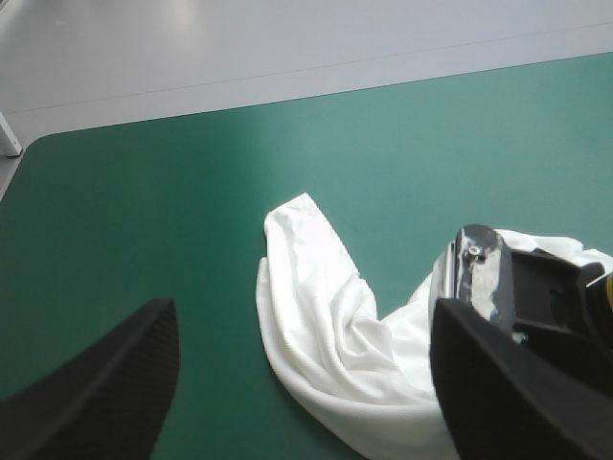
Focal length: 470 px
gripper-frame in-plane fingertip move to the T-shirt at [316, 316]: 1in to the right / 7in down.
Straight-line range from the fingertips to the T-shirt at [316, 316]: 12in.
